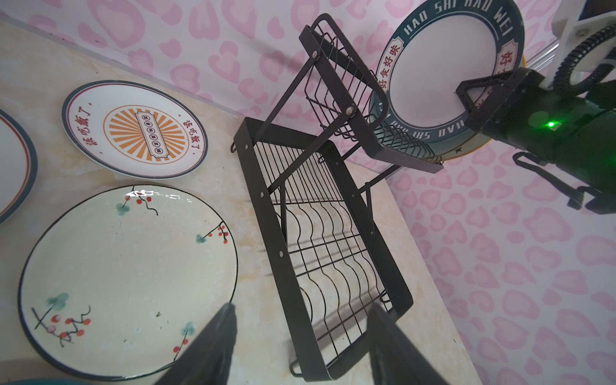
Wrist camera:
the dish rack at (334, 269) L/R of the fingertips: right
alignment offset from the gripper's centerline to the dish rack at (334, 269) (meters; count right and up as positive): (0.077, -0.245)
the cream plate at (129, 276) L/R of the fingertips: left
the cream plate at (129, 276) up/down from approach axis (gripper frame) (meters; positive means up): -0.101
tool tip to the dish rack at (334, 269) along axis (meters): 0.269
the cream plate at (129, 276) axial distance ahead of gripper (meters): 0.120
